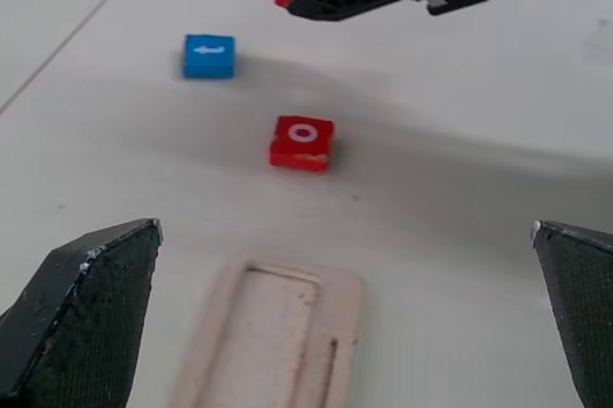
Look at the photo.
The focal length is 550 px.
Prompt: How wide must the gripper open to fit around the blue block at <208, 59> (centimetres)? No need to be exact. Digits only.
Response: 3

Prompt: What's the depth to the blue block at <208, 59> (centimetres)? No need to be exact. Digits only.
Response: 31

